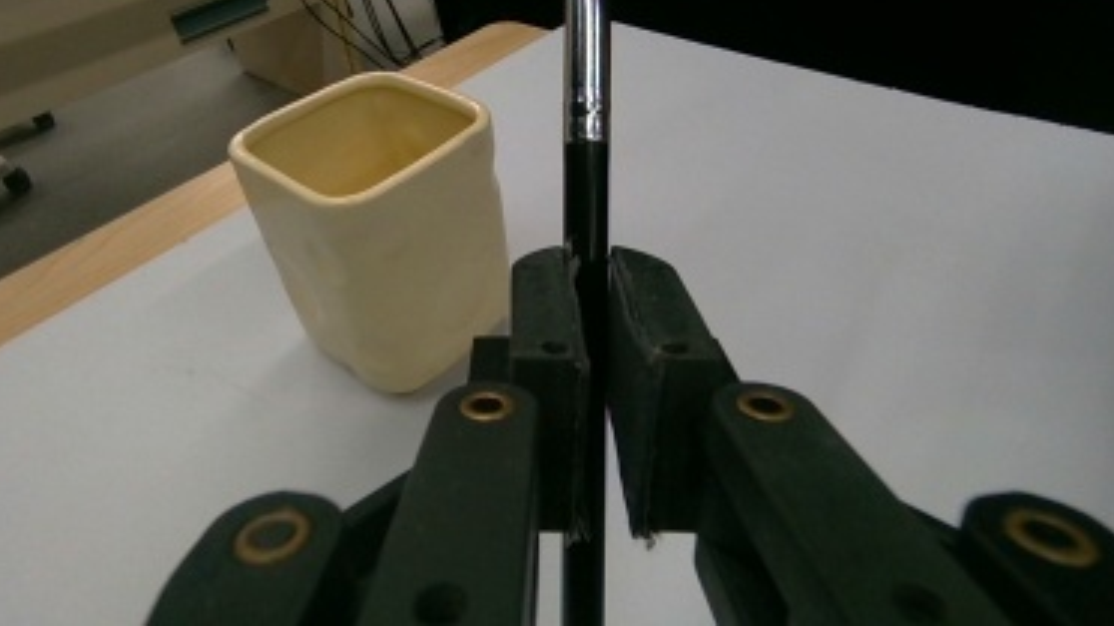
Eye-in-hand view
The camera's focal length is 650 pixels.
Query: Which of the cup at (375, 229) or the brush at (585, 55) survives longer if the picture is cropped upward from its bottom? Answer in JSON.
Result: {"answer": "the brush"}
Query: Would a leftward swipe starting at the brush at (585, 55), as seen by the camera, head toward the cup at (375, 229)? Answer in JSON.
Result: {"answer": "yes"}
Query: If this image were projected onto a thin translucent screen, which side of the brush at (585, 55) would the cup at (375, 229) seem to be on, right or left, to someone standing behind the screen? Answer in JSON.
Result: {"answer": "right"}
